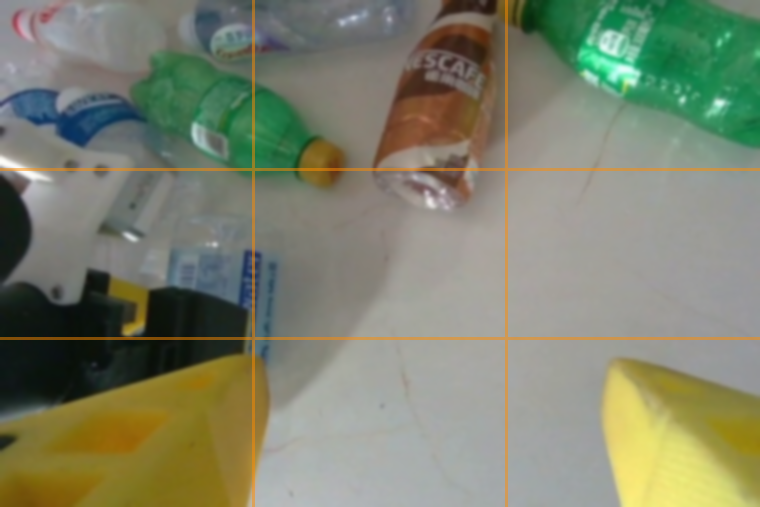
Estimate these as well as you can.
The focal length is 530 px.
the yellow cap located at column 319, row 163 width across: 2.9cm
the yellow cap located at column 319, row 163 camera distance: 33.3cm
